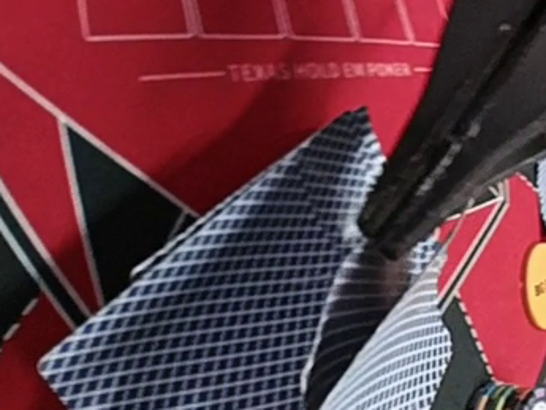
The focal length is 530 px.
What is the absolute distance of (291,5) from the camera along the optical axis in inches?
7.24

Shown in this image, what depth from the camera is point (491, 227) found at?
9.53 inches

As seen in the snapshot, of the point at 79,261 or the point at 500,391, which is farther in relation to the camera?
the point at 500,391

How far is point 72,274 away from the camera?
12.5 cm

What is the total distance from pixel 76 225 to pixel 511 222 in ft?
0.701

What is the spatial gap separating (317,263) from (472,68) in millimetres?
66

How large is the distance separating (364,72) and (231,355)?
0.413 feet

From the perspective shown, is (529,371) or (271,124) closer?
(271,124)

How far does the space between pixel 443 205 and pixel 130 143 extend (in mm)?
83

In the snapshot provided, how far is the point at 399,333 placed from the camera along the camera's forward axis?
0.127 meters

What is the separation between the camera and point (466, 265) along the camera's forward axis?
22.5 centimetres

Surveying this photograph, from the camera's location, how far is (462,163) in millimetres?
107

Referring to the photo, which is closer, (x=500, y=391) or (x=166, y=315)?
(x=166, y=315)

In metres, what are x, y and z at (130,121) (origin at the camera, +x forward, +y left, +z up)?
(0.141, 0.039, 0.023)

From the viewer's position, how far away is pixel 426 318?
0.142 meters

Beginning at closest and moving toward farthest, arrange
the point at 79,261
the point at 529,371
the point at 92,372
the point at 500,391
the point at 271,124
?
the point at 92,372 → the point at 79,261 → the point at 271,124 → the point at 500,391 → the point at 529,371

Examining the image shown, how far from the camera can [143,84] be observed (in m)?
0.144

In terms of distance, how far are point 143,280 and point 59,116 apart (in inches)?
1.92

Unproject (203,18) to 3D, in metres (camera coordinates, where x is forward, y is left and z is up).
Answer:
(0.160, 0.022, 0.058)

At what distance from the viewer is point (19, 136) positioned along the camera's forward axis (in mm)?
122

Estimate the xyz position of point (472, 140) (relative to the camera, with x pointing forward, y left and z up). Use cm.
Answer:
(10.6, -4.2, 1.3)

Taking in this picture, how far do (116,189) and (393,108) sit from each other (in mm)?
121

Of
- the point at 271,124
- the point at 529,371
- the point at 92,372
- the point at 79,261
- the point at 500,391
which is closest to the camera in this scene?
the point at 92,372
